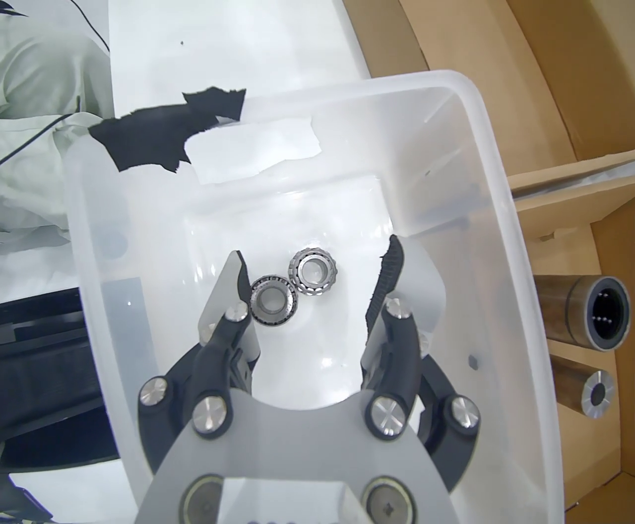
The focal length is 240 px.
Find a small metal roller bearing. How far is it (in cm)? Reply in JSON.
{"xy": [311, 268], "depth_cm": 19.1}
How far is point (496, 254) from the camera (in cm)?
11.3
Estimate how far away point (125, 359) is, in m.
0.098
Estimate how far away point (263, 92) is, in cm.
20.3
